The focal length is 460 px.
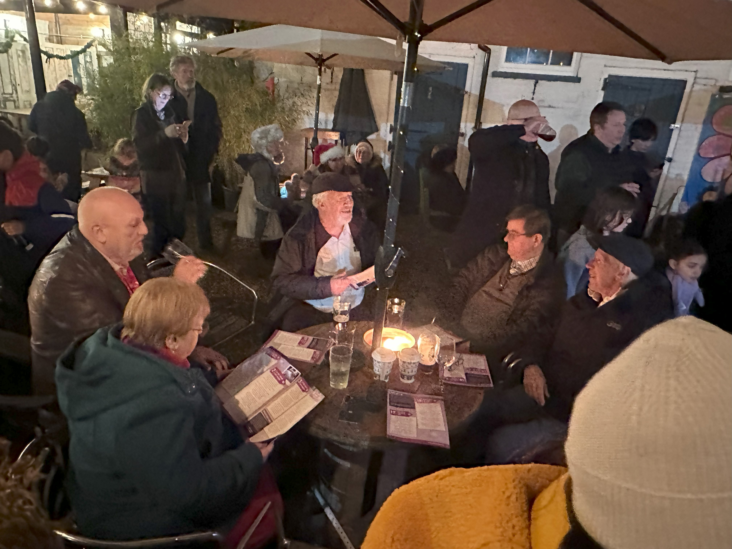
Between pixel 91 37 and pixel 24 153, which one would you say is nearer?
pixel 24 153

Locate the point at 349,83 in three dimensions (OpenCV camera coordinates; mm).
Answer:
(-220, -2475, 5906)

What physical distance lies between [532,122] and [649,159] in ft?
3.59

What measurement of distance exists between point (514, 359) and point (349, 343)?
0.84m

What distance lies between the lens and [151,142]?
396cm

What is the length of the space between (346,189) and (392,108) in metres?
3.73

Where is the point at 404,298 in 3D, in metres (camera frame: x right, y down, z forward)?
(0.38, 0.23, 4.48)

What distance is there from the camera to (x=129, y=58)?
445cm

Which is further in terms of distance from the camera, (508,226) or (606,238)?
(508,226)

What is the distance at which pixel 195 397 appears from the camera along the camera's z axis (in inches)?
56.5

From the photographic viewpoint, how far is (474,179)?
3.66 metres

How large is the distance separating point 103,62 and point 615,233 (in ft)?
15.1

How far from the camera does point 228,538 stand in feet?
4.92

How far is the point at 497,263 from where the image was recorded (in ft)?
8.31

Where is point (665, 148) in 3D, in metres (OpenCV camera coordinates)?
(2.96, -1.24, 4.50)

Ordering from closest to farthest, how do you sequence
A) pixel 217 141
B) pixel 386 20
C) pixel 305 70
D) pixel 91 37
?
pixel 386 20, pixel 91 37, pixel 217 141, pixel 305 70

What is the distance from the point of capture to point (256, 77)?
18.5ft

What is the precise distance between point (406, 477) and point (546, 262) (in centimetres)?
129

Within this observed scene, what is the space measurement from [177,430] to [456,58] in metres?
5.53

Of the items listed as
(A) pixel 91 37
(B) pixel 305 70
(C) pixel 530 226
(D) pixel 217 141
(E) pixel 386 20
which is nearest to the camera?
(E) pixel 386 20

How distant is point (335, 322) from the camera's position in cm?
238

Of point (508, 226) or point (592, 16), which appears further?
point (508, 226)

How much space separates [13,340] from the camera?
204 cm
